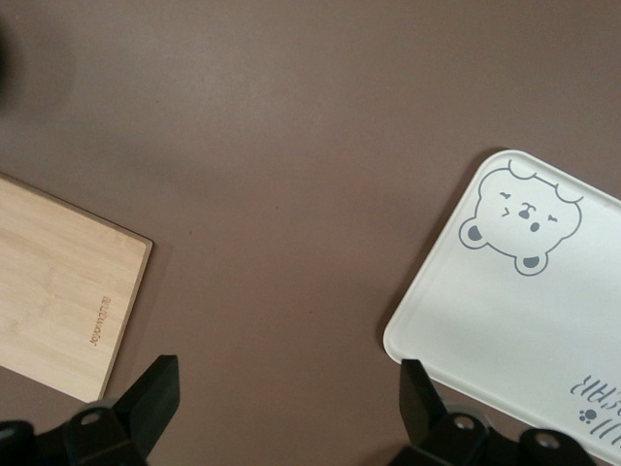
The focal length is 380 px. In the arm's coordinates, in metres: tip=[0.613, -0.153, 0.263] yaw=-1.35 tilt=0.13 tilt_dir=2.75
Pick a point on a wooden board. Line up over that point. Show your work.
Wooden board: at (72, 267)
Going straight down, the gripper lands at: (321, 246)
Offset right in the picture ≈ -0.295 m
Offset up in the picture ≈ -0.021 m
Picture right, in the arm's axes = (cos(yaw), sin(yaw)) = (cos(-1.35), sin(-1.35)) = (0.219, -0.976)
Picture up, in the arm's axes = (-sin(yaw), cos(yaw)) = (0.976, 0.219)
Move = offset right × picture right + offset up × picture up = -0.295 × (0.219, -0.976) + (-0.021) × (0.976, 0.219) = (-0.085, 0.283) m
Target = tip + move = (0.613, -0.153) + (-0.085, 0.283) = (0.528, 0.130) m
Distance to move = √((-0.085)² + 0.283²) = 0.295 m
Lined up already (within 0.02 m)? 0.295 ≥ 0.02, so no
